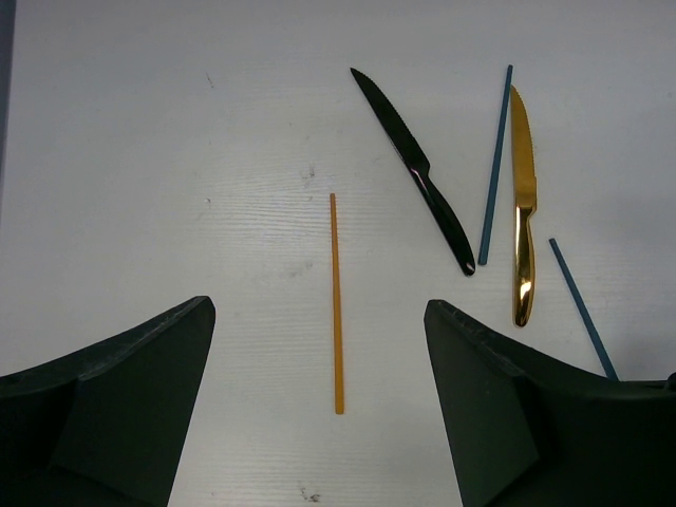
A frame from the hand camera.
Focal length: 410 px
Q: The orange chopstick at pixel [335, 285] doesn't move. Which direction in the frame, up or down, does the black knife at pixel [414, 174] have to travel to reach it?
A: Down
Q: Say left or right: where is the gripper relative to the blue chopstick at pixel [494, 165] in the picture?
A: Left
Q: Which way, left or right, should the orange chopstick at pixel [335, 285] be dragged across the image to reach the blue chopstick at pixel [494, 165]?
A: Right
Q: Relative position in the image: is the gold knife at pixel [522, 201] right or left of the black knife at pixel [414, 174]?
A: Right
